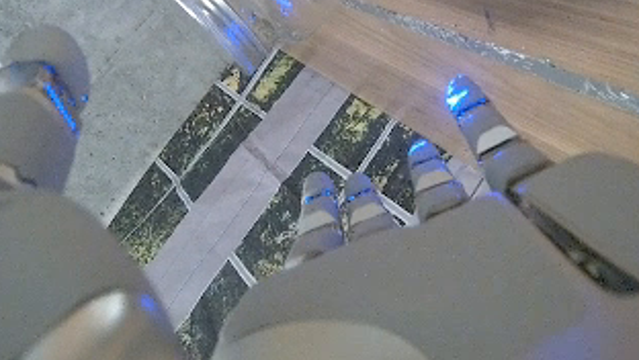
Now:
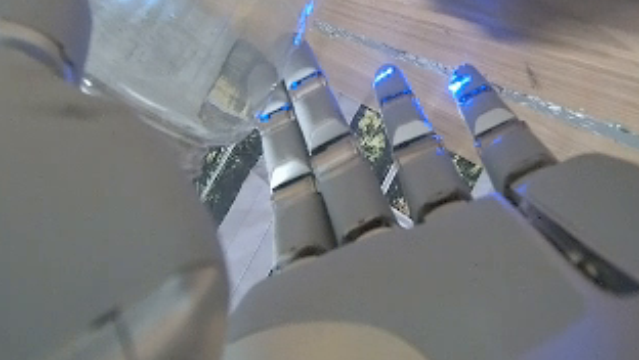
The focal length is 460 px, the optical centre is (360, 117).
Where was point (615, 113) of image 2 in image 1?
[545, 46]
